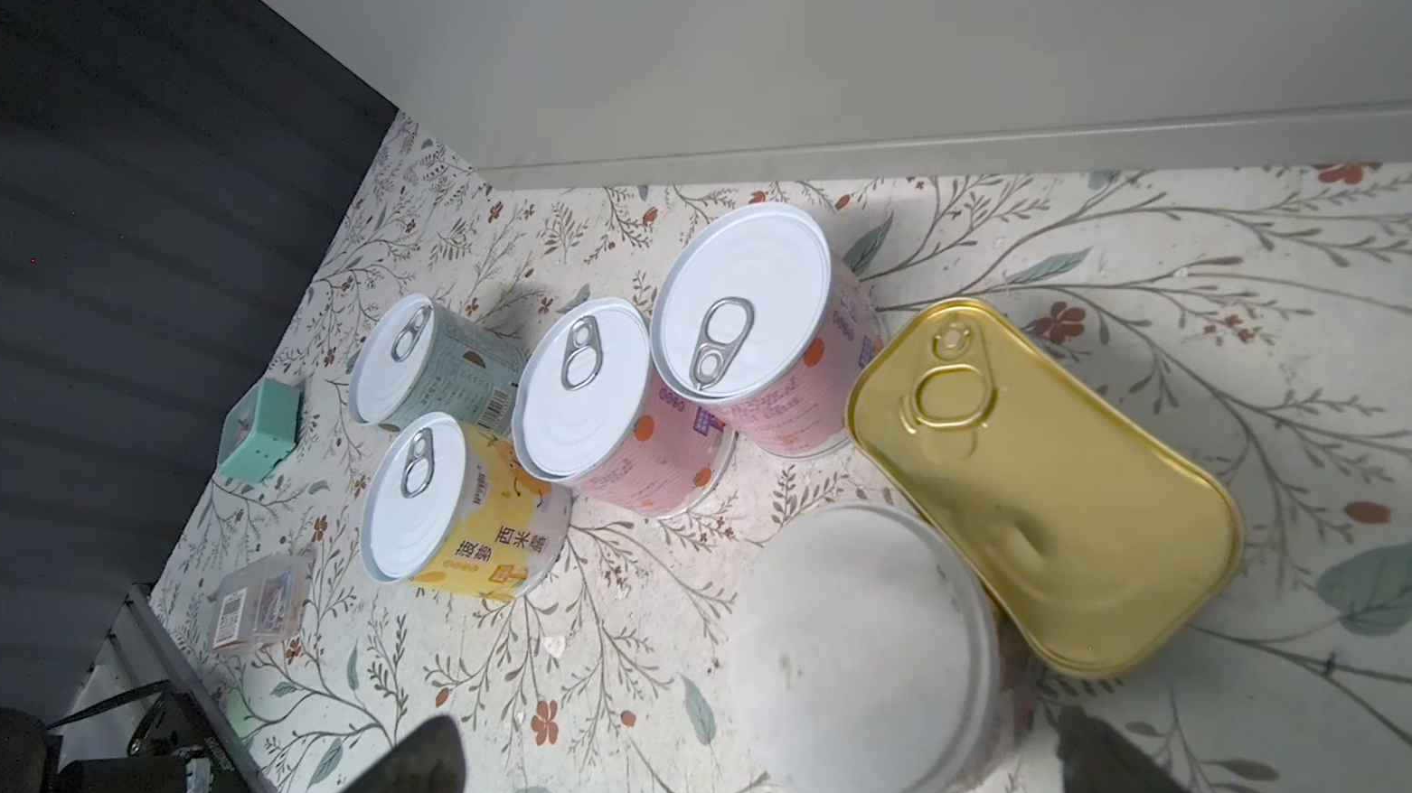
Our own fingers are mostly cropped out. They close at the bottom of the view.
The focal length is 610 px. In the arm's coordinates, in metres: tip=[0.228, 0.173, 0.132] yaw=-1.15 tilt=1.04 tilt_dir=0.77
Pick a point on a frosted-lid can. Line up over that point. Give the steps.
Frosted-lid can: at (859, 675)
Going straight down, the gripper lands at: (867, 748)
Gap right in the picture ≈ -0.001 m
Gap up in the picture ≈ 0.013 m
Picture right, in the arm's axes = (cos(yaw), sin(yaw)) = (cos(-1.15), sin(-1.15)) = (0.408, -0.913)
Picture up, in the arm's axes = (-sin(yaw), cos(yaw)) = (0.913, 0.408)
Move = gap right × picture right + gap up × picture up = -0.001 × (0.408, -0.913) + 0.013 × (0.913, 0.408) = (0.011, 0.006) m
New position = tip + move = (0.228, 0.173) + (0.011, 0.006) = (0.239, 0.179) m
Length of the move = √(0.011² + 0.006²) = 0.013 m
Lined up already (within 0.02 m)? 0.013 < 0.02, so yes
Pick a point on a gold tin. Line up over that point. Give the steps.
Gold tin: at (1047, 488)
Going straight down, the gripper lands at: (867, 748)
Gap right in the picture ≈ 0.045 m
Gap up in the picture ≈ 0.054 m
Picture right, in the arm's axes = (cos(yaw), sin(yaw)) = (cos(-1.15), sin(-1.15)) = (0.408, -0.913)
Picture up, in the arm's axes = (-sin(yaw), cos(yaw)) = (0.913, 0.408)
Move = gap right × picture right + gap up × picture up = 0.045 × (0.408, -0.913) + 0.054 × (0.913, 0.408) = (0.068, -0.019) m
New position = tip + move = (0.228, 0.173) + (0.068, -0.019) = (0.296, 0.154) m
Length of the move = √(0.068² + (-0.019)²) = 0.071 m
Lined up already (within 0.02 m)? 0.071 ≥ 0.02, so no
